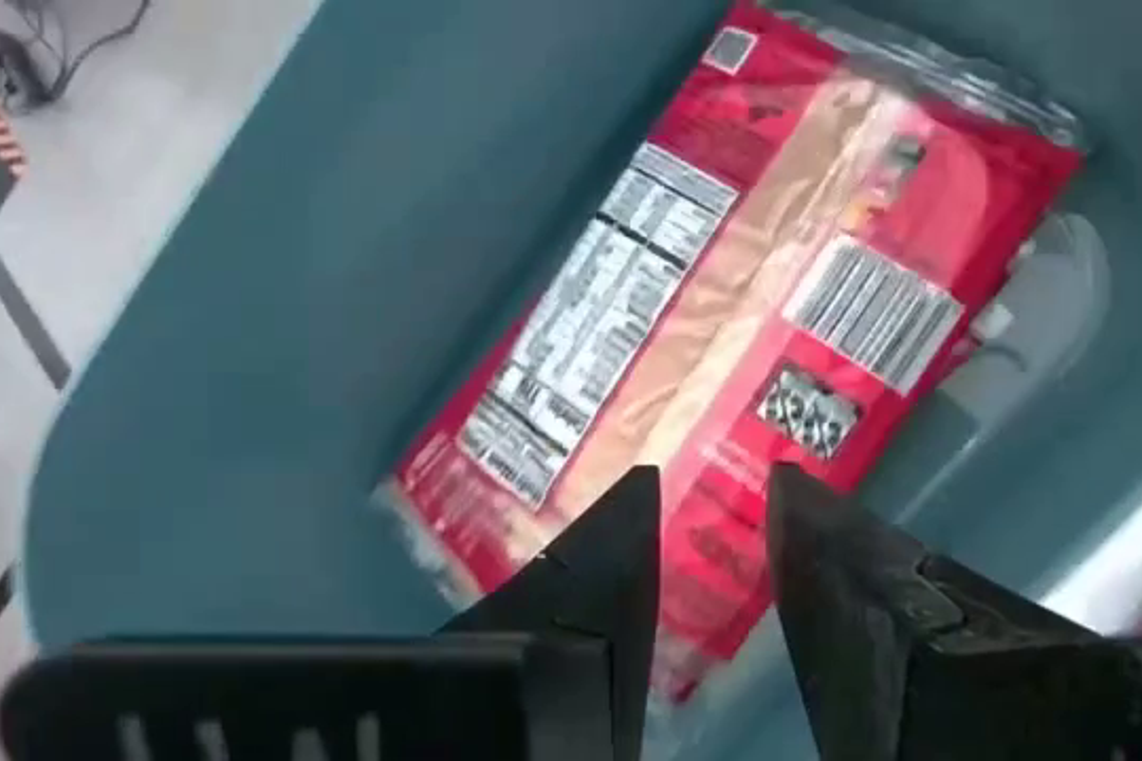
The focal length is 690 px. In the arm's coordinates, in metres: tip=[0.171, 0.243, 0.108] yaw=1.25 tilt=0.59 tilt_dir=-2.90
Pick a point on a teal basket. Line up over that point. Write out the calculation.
Teal basket: pixel (288, 318)
Spot straight below the gripper: (794, 498)
Gap right in the picture ≈ -0.122 m
Gap up in the picture ≈ 0.048 m
Picture right, in the arm's axes = (cos(yaw), sin(yaw)) = (cos(1.25), sin(1.25)) = (0.315, 0.949)
Picture up, in the arm's axes = (-sin(yaw), cos(yaw)) = (-0.949, 0.315)
Move = gap right * picture right + gap up * picture up = -0.122 * (0.315, 0.949) + 0.048 * (-0.949, 0.315) = (-0.084, -0.101) m
Target = tip + move = (0.171, 0.243) + (-0.084, -0.101) = (0.087, 0.142) m
Distance to move = sqrt((-0.084)^2 + (-0.101)^2) = 0.131 m
Lined up before the move (within 0.02 m)? 0.131 >= 0.02, so no
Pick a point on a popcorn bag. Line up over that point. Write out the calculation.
Popcorn bag: pixel (753, 347)
Spot straight below the gripper: (794, 498)
Gap right in the picture ≈ -0.010 m
Gap up in the picture ≈ 0.042 m
Picture right, in the arm's axes = (cos(yaw), sin(yaw)) = (cos(1.25), sin(1.25)) = (0.315, 0.949)
Picture up, in the arm's axes = (-sin(yaw), cos(yaw)) = (-0.949, 0.315)
Move = gap right * picture right + gap up * picture up = -0.010 * (0.315, 0.949) + 0.042 * (-0.949, 0.315) = (-0.043, 0.004) m
Target = tip + move = (0.171, 0.243) + (-0.043, 0.004) = (0.128, 0.247) m
Distance to move = sqrt((-0.043)^2 + 0.004^2) = 0.043 m
Lined up before the move (within 0.02 m)? 0.043 >= 0.02, so no
